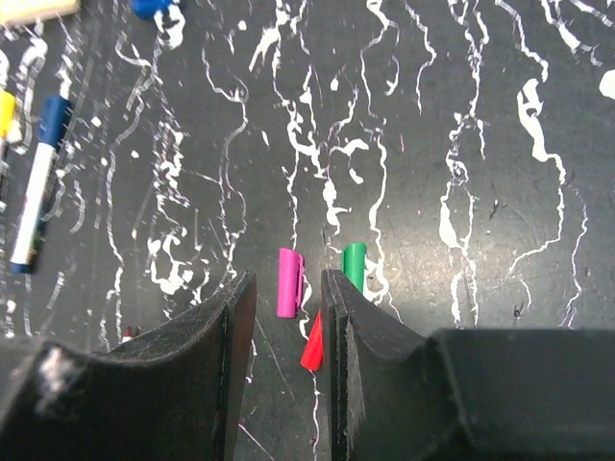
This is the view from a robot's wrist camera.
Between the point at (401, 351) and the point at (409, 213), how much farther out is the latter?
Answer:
6.4in.
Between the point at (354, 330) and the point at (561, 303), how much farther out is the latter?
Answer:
4.8in.
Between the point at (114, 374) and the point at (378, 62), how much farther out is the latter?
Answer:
8.3in.
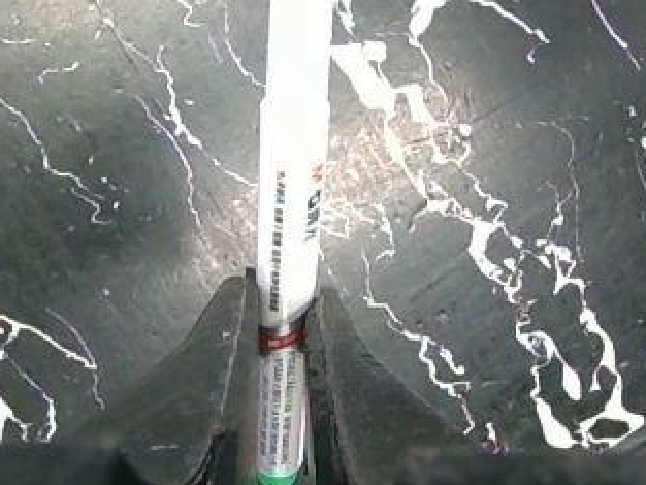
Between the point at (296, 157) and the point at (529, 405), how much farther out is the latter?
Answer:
7.9in.
